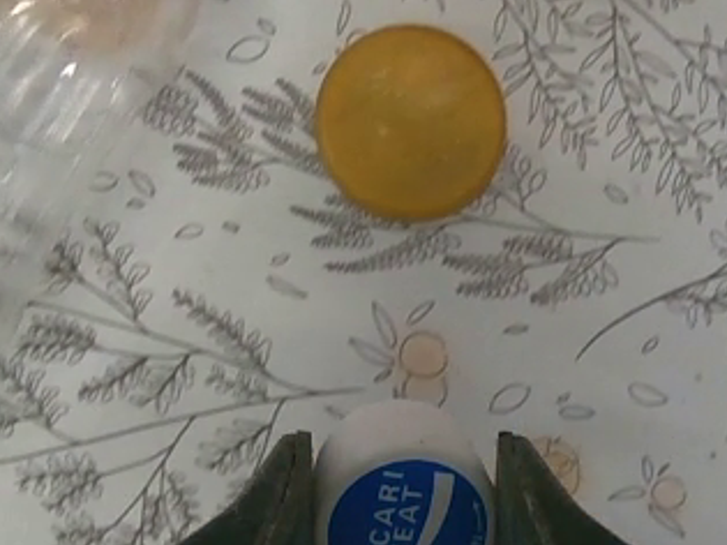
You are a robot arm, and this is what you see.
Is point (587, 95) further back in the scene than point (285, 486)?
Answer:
yes
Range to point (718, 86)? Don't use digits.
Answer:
nineteen centimetres
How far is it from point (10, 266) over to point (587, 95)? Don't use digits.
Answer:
thirteen centimetres
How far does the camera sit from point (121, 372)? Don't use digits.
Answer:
twenty centimetres
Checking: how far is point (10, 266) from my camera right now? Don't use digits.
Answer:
twenty centimetres
